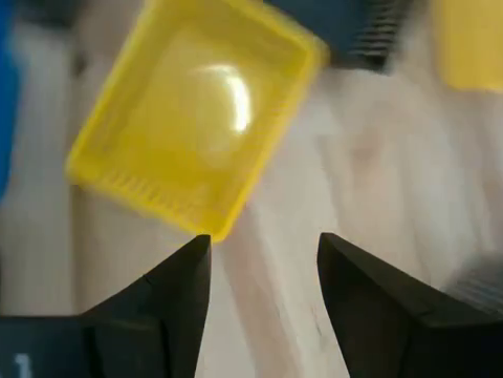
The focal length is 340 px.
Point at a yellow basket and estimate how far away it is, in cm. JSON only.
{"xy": [219, 64], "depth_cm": 27.6}
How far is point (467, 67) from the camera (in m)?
0.289
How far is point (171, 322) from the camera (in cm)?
6.1
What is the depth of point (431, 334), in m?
0.055
